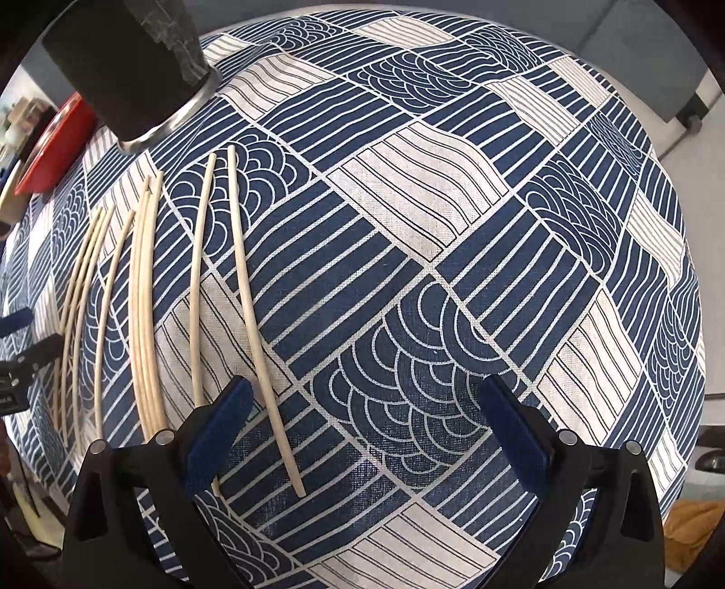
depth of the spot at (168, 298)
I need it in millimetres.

123mm

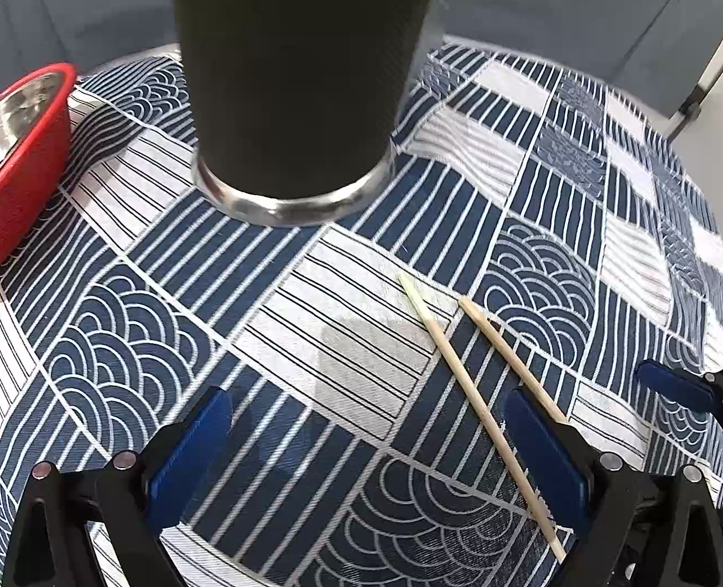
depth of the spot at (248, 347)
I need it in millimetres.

131mm

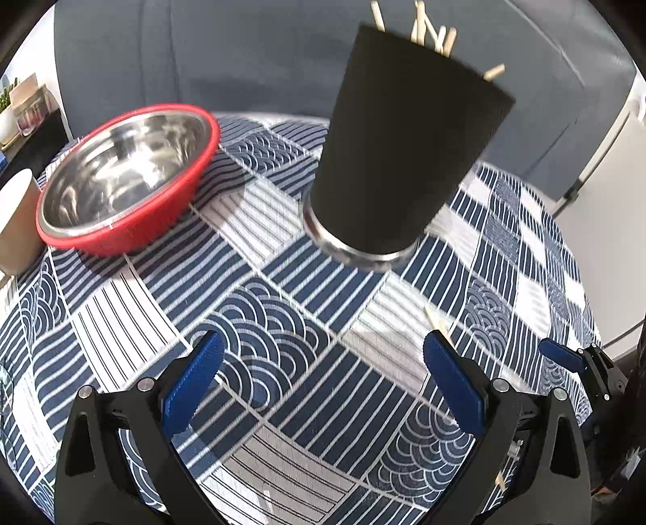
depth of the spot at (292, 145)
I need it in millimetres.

273mm

